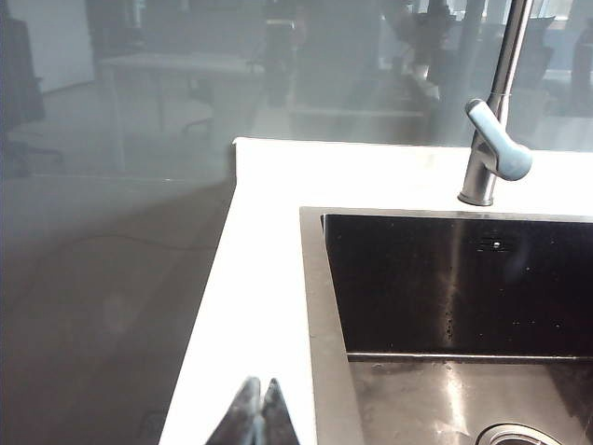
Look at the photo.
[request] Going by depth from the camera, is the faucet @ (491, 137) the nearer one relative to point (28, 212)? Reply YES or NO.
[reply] YES.
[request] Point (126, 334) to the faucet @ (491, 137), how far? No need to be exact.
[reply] Roughly 0.64 meters.
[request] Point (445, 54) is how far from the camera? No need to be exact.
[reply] Roughly 0.58 meters.
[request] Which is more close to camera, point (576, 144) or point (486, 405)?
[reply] Point (486, 405).
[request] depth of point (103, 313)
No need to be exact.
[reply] Roughly 0.72 meters.
